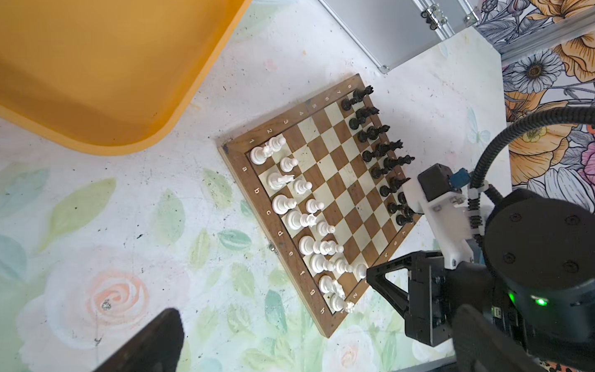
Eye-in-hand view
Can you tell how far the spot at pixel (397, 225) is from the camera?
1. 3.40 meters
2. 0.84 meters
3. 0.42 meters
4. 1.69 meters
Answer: 3.
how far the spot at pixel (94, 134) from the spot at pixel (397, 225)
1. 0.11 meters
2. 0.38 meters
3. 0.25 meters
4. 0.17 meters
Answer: 2.
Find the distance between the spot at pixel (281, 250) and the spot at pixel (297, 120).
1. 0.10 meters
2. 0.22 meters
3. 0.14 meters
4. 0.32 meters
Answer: 3.
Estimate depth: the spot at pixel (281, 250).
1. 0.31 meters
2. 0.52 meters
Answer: 1.
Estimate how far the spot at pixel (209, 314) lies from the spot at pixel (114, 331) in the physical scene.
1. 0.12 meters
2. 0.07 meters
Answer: 2.
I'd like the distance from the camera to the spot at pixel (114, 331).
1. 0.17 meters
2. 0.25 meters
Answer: 2.
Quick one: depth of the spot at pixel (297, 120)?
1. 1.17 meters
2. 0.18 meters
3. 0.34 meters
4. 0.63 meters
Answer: 3.
